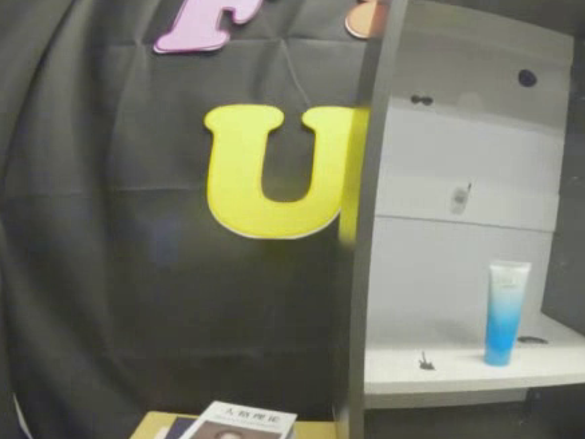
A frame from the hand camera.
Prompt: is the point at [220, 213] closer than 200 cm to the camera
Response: yes

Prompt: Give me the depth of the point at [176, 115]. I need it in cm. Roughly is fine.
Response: 94

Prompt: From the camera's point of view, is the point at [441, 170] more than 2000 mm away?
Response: no

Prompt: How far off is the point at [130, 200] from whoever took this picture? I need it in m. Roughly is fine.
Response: 0.92

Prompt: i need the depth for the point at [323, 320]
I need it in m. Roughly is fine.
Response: 0.89

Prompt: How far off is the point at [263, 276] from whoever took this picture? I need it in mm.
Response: 897

